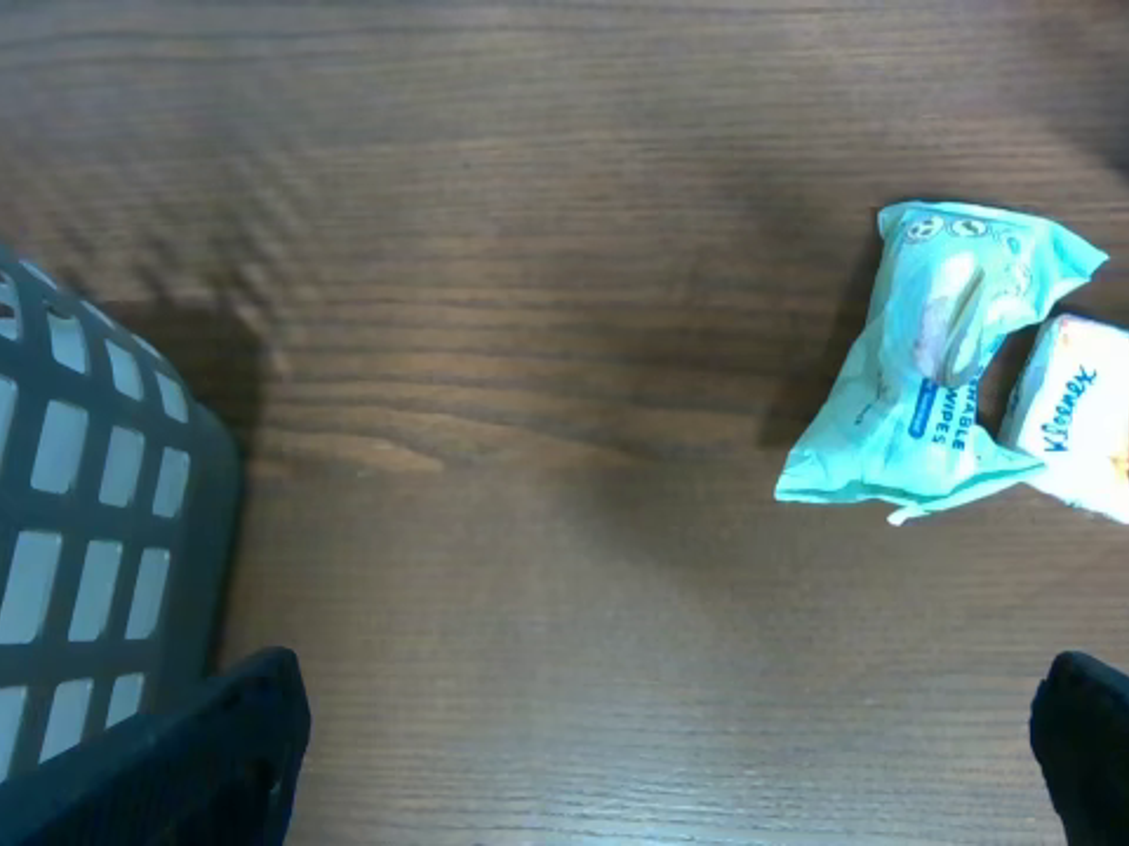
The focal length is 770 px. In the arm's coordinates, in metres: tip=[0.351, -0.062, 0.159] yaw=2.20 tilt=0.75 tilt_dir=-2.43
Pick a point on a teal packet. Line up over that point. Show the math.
Teal packet: pixel (979, 269)
Where the gripper would land: (696, 670)
Gap right in the picture: about 0.091 m
Gap up in the picture: about 0.123 m
Picture right, in the arm's axes = (cos(yaw), sin(yaw)) = (cos(2.20), sin(2.20)) = (-0.589, 0.808)
Picture up, in the arm's axes = (-sin(yaw), cos(yaw)) = (-0.808, -0.589)
Move = gap right * picture right + gap up * picture up = 0.091 * (-0.589, 0.808) + 0.123 * (-0.808, -0.589) = (-0.153, 0.001) m
New position = tip + move = (0.351, -0.062) + (-0.153, 0.001) = (0.198, -0.061) m
Distance to move = sqrt((-0.153)^2 + 0.001^2) = 0.153 m
Lined up to begin with (within 0.02 m)? 0.153 >= 0.02, so no
